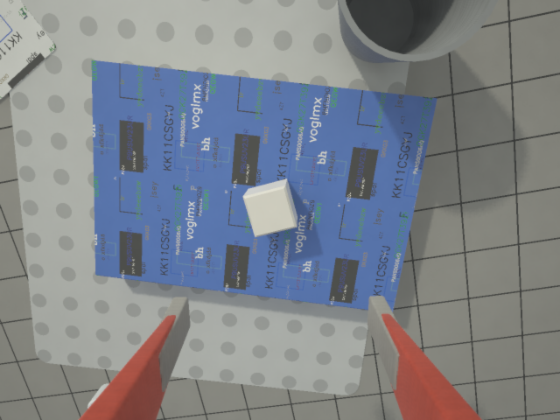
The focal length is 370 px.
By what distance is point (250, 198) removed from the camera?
239mm

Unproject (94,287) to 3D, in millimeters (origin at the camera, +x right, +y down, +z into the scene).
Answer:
(-161, 67, 325)

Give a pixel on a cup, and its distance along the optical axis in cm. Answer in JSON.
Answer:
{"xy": [409, 27], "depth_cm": 25.6}

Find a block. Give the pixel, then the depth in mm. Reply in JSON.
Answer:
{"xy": [270, 208], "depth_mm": 240}

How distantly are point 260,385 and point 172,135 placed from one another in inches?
9.19

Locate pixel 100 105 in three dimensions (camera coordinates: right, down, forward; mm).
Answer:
(-124, -72, 258)

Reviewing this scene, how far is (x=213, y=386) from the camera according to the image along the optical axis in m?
0.344

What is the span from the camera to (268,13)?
263 millimetres

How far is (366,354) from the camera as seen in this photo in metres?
0.327

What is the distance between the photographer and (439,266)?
11.92 inches

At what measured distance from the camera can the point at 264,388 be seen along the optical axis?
0.342 meters

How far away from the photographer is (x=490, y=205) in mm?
288

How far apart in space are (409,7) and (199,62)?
0.151 m

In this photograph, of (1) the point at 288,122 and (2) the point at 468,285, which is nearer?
(1) the point at 288,122

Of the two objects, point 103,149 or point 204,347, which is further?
point 204,347

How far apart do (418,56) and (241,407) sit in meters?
0.325

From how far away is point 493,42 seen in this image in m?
0.260

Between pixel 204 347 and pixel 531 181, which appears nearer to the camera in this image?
pixel 531 181

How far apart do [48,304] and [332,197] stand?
26.8 cm

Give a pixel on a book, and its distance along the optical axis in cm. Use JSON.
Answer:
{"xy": [237, 143], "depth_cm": 25.9}
